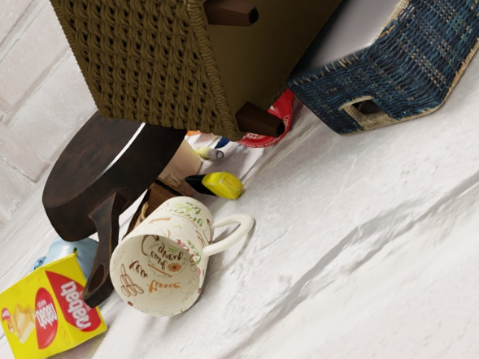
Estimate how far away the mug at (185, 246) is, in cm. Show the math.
Edge pixels: (207, 207), (131, 306)
True size across the view: about 11.2 cm
Size in pixels = sqrt((207 - 131)^2 + (306 - 207)^2) = 125 px
Focal length: about 750 px
Depth = focal length * true size / size in pixels = 750 * 11.2 / 125 = 67.2 cm
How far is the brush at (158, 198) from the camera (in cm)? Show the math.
Edge pixels: (124, 234), (191, 192)
True size across the view: about 9.4 cm
Size in pixels = sqrt((191 - 124)^2 + (234 - 192)^2) = 79 px
Depth = focal length * true size / size in pixels = 750 * 9.4 / 79 = 89.2 cm
